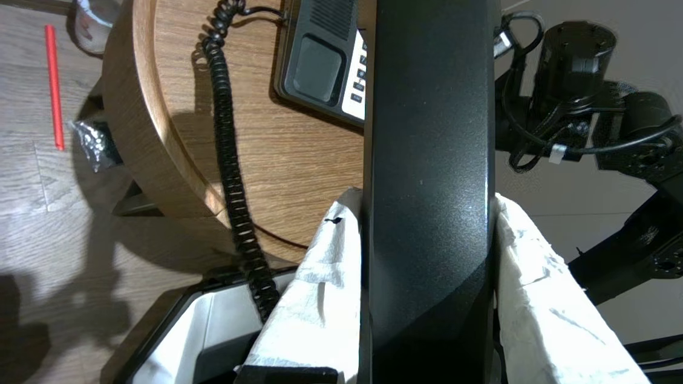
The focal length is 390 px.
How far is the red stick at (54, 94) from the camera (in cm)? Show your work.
True size: about 24.2 cm
Edge pixels: (49, 25), (59, 149)
Apparent size = sqrt((59 - 49)^2 + (149 - 25)^2) = 124 px
Distance from the camera = focal length * true size / apparent size = 390 * 24.2 / 124 = 76.1 cm
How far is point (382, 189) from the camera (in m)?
0.119
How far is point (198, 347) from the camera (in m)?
0.650
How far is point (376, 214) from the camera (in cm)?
11.9
